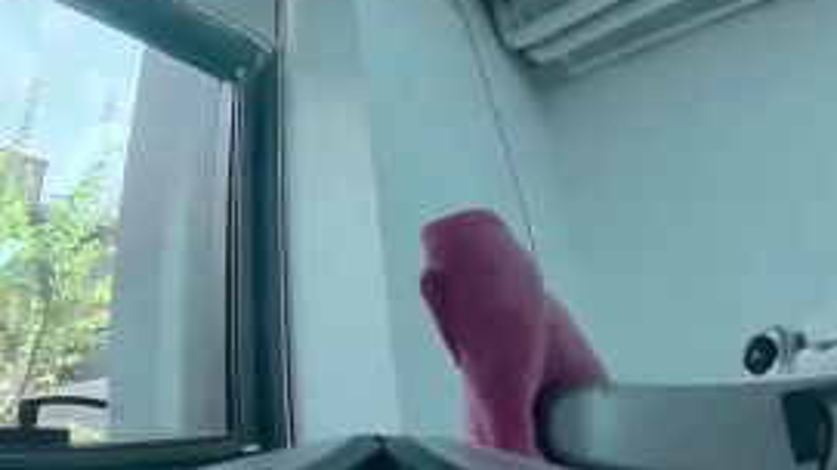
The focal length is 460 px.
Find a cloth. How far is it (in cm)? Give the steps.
Pixel: (501, 320)
Opposite edges: (470, 210), (539, 412)
Size in the image = √((539 − 470)² + (412 − 210)²) = 213 px
True size ≈ 5.8 cm
Depth = focal length × true size ÷ size in the image = 460 × 5.8 ÷ 213 = 12.5 cm
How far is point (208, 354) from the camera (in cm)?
80.3
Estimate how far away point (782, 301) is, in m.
1.401
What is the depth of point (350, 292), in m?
0.748
